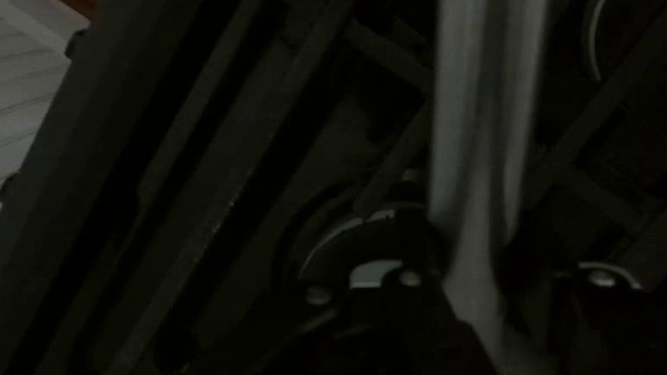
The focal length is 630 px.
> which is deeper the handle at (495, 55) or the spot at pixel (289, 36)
The spot at pixel (289, 36).
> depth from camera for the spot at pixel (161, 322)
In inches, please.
11.2 inches.
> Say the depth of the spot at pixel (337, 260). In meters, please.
0.307 meters.
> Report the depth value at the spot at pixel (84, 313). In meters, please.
0.327 meters.
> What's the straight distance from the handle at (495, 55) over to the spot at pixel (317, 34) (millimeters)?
107 millimeters.
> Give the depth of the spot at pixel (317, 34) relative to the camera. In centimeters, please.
23.2 centimeters.
